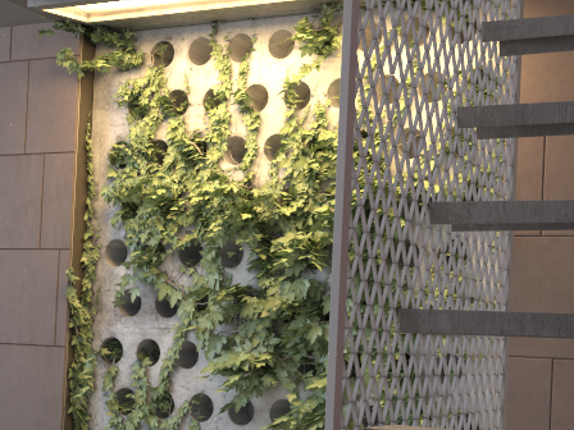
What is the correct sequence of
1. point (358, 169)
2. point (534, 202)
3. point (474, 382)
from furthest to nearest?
point (474, 382), point (534, 202), point (358, 169)

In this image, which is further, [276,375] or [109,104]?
[109,104]

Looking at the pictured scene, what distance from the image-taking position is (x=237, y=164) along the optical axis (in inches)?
224

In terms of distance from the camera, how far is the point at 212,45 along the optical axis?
5697mm

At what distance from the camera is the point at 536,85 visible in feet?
15.5

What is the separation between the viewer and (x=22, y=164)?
6019 millimetres

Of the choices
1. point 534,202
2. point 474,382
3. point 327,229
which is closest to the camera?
point 534,202

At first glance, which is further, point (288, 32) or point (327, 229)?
point (288, 32)

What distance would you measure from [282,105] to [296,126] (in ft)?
0.43

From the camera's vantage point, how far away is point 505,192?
144 inches

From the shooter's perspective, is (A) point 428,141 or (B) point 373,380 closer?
(B) point 373,380

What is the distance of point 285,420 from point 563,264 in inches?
56.7

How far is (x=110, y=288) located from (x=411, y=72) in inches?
127

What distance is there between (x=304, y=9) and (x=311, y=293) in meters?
1.34

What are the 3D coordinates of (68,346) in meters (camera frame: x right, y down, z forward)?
(-1.13, 0.68, 5.77)

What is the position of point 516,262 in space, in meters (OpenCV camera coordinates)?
(0.96, 0.20, 4.66)

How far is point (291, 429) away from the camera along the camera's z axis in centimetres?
499

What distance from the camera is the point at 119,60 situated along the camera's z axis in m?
5.89

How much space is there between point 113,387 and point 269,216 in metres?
1.27

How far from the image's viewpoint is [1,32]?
20.3ft

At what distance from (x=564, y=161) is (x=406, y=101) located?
192cm

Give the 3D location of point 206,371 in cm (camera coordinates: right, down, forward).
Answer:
(-38, 75, 532)

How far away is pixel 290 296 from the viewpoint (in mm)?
5240
